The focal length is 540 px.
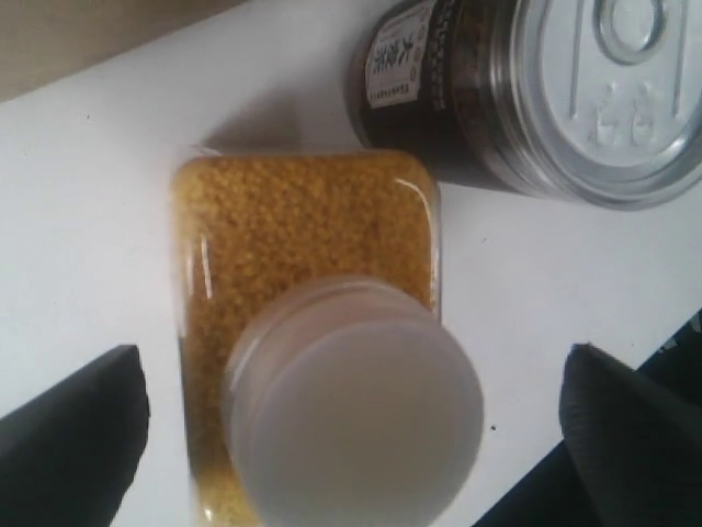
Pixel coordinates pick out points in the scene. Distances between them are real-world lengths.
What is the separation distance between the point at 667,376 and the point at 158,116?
31.4 cm

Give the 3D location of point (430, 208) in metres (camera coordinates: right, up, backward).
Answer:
(0.017, 0.006, -0.110)

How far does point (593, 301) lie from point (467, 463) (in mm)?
237

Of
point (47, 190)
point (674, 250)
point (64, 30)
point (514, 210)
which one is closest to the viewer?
point (64, 30)

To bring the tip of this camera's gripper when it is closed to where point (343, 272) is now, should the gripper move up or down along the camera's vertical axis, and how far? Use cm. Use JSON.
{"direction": "up", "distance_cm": 2.5}

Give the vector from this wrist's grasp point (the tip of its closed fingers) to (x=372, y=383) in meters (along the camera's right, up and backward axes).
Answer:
(0.002, 0.010, 0.038)

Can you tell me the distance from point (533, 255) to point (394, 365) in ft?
0.709

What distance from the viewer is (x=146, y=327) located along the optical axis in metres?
0.222

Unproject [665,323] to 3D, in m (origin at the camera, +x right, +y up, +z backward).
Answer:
(0.182, -0.049, -0.314)

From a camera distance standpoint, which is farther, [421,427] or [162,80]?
[162,80]

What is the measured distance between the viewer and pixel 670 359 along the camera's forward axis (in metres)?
0.320

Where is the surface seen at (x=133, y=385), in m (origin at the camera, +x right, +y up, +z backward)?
(-0.044, -0.030, -0.110)

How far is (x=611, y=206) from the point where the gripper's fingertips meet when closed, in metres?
0.077

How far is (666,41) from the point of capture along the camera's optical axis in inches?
5.42

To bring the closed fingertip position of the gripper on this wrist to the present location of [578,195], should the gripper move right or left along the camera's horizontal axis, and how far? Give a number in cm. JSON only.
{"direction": "right", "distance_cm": 5.5}

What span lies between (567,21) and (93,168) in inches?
6.73

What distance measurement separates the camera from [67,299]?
21.2 centimetres

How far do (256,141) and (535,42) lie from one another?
0.129 meters

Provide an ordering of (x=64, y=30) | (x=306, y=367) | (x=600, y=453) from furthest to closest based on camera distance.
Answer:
(x=64, y=30), (x=600, y=453), (x=306, y=367)

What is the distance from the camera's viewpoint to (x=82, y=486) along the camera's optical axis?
92 mm

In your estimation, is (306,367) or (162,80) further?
(162,80)

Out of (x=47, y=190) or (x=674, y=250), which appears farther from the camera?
(x=674, y=250)

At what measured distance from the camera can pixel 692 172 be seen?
0.466 feet

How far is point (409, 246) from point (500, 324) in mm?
188

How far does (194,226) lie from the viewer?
0.095 metres

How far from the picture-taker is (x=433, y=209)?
0.111 m

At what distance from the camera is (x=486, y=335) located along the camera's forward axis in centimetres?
27.7
